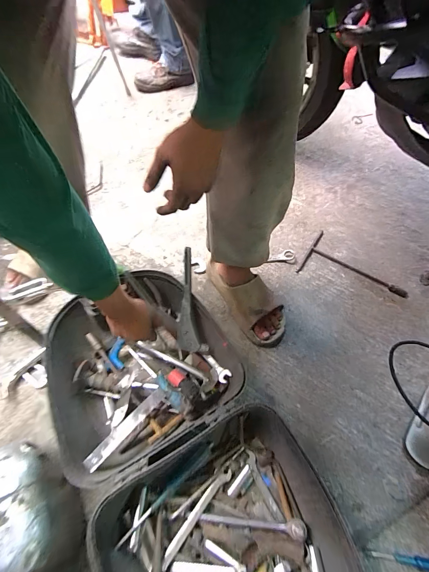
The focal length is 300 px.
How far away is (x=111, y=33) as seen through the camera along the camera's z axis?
1.483 m

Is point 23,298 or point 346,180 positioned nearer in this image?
point 23,298

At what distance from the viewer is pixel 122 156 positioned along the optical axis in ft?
3.822

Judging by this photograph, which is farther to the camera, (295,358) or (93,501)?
(295,358)

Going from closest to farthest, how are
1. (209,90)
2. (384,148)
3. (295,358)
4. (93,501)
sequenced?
(209,90) < (93,501) < (295,358) < (384,148)

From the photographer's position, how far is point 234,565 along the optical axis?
0.515 metres

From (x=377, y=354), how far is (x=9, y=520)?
80.2 centimetres

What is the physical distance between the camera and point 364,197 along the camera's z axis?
41.85 inches

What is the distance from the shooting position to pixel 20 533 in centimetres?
45.3

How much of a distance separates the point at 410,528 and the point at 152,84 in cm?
171.0

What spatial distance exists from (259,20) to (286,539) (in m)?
0.749

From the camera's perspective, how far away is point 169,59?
1.315 metres

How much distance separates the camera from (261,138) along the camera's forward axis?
1.440ft

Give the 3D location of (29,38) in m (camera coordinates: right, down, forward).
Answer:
(-0.240, -0.321, 0.394)

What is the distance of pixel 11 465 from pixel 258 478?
448 millimetres

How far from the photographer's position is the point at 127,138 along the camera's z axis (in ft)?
4.052

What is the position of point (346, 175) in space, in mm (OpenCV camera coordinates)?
(484, -404, 1116)

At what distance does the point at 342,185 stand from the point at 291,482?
94.9 cm

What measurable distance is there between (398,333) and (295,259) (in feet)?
1.108

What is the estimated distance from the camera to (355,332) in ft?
2.633

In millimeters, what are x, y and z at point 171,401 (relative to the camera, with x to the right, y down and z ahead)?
(-90, 243, 640)

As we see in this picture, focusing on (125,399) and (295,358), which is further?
(295,358)

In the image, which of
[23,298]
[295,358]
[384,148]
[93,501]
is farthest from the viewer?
[384,148]
